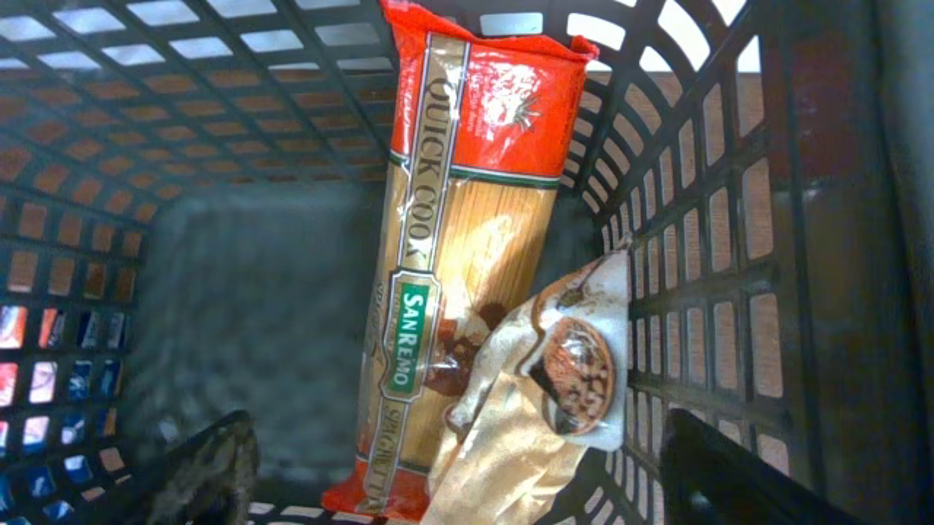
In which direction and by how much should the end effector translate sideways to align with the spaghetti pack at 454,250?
0.004 meters to the left
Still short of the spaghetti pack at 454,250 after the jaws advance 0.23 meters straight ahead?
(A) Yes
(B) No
B
